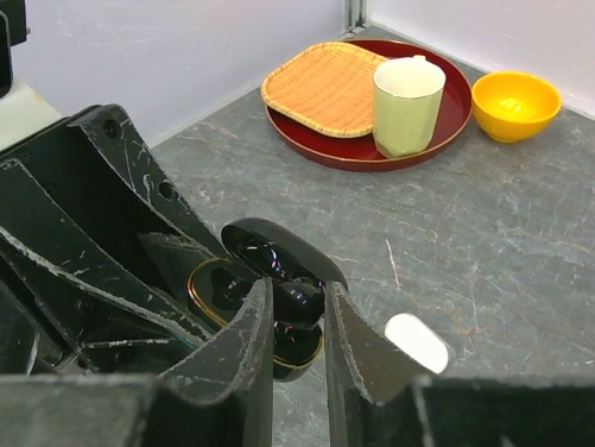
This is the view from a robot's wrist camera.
How far apart are the surface at x=321, y=262 and the surface at x=381, y=297 in real space, point to point? Give it in inches. Round it. Leave out the unit.

13

Kindly provide the distance between the surface at x=35, y=50 and the surface at x=23, y=102. Give it in inches. Round it. Leave out the unit.

18

please estimate depth for the surface at x=381, y=297
Give it in inches. Round it. Leave out the unit.

19

What depth does the camera see the surface at x=365, y=250 at? Give it in inches. Round it. Leave out the unit.

21

The surface at x=35, y=50 vs the surface at x=23, y=102, which is nearer the lens?

surface at x=23, y=102

How much distance separates the camera from the surface at x=276, y=215? Give it in inches. Round it. Leave out the unit.

22

Who's closer to the camera, the surface at x=559, y=35 or the surface at x=321, y=262?

surface at x=321, y=262

